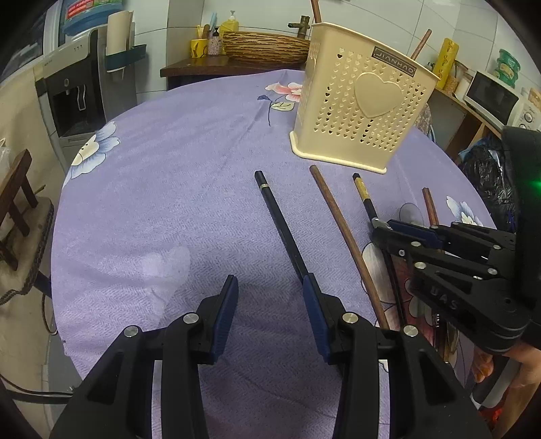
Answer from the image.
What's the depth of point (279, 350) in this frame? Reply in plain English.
The distance between the camera and point (279, 350) comes out to 108 millimeters.
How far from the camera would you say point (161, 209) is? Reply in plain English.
The distance between the lens and point (161, 209) is 153 millimeters.
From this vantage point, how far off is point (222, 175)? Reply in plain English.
Point (222, 175) appears at a camera distance of 188 millimeters.
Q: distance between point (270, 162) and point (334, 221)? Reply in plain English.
Straight-line distance, point (270, 162) to point (334, 221): 91 millimeters.
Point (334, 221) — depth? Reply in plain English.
The depth at point (334, 221) is 177 millimeters.
